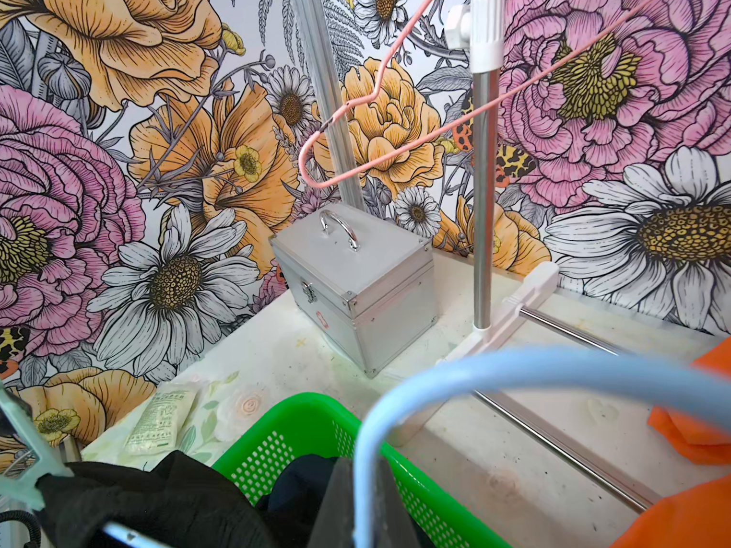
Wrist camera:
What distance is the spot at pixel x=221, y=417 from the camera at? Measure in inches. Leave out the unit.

20

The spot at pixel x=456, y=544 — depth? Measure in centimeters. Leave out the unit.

28

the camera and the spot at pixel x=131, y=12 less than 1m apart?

Yes.

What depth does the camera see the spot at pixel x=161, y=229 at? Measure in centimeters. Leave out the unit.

56

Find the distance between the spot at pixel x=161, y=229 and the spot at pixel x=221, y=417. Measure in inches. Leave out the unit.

12

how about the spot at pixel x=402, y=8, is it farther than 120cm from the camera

No.

